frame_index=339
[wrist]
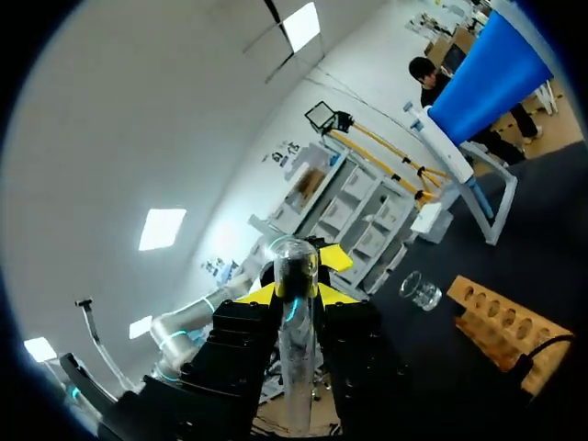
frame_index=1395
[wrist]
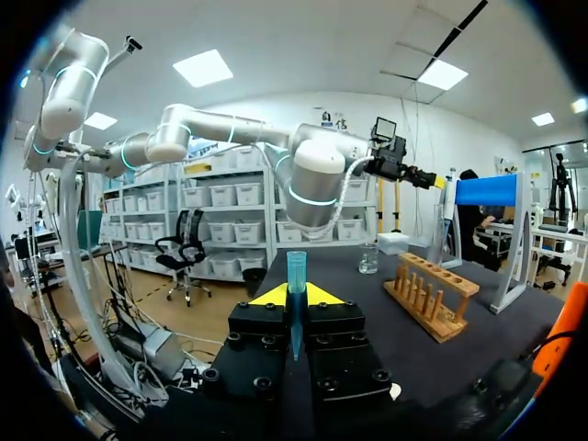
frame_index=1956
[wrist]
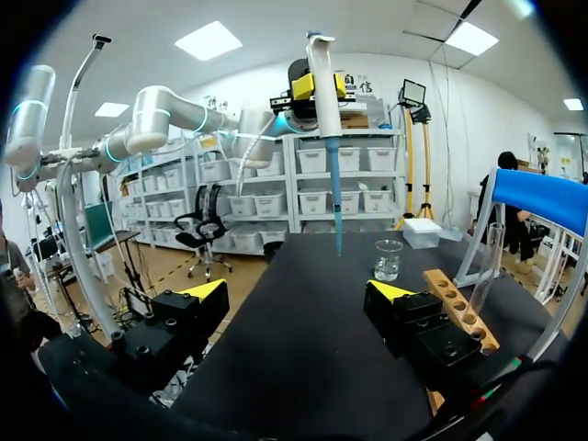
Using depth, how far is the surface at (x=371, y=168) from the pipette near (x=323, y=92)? 1.75 m.
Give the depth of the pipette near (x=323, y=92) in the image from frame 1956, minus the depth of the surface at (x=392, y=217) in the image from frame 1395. -2.27 m.
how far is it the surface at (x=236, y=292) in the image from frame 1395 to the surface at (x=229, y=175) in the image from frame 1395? 1.42 m.
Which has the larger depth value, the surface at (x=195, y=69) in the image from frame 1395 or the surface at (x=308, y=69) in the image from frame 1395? The surface at (x=308, y=69) in the image from frame 1395.
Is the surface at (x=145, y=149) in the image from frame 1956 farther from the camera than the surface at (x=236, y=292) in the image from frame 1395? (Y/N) N.
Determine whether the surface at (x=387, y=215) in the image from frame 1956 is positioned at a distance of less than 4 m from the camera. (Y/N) Y.
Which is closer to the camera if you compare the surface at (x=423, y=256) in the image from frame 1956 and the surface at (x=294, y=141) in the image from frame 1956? The surface at (x=423, y=256) in the image from frame 1956.
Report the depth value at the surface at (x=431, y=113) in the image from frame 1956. 1.84 m.
